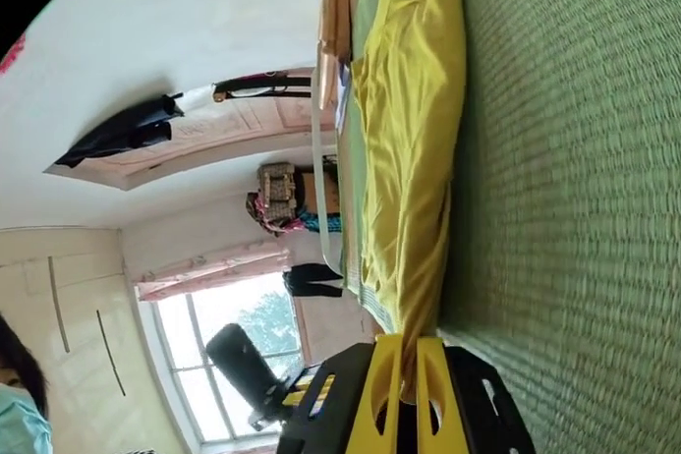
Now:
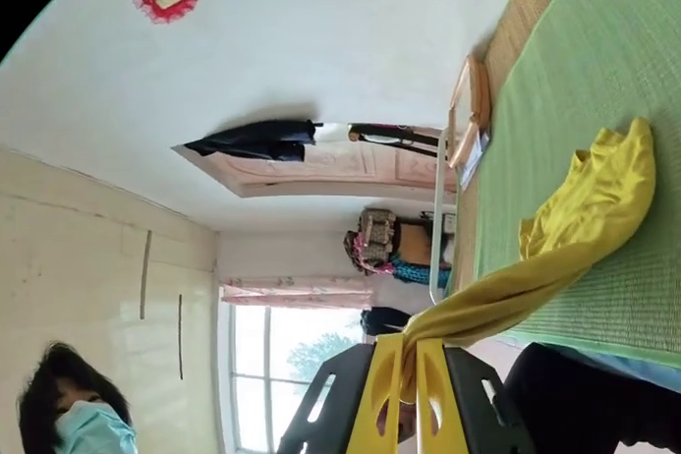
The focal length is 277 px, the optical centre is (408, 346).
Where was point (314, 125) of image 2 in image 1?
[172, 98]
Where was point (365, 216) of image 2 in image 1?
[261, 174]
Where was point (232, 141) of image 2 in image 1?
[94, 144]
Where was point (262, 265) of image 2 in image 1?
[171, 251]
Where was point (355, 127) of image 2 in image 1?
[219, 87]
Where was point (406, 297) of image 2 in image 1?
[324, 249]
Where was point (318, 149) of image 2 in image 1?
[190, 119]
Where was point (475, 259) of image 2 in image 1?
[354, 214]
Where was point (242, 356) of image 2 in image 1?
[176, 350]
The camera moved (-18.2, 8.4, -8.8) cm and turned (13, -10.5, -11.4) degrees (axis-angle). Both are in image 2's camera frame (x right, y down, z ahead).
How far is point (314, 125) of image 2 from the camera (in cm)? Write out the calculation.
Same point in image 1: (172, 98)
Lens distortion: too large to triangulate
Depth ≈ 121.0 cm
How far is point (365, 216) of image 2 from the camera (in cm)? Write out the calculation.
Same point in image 1: (261, 174)
Lens distortion: too large to triangulate
Depth ≈ 252.0 cm
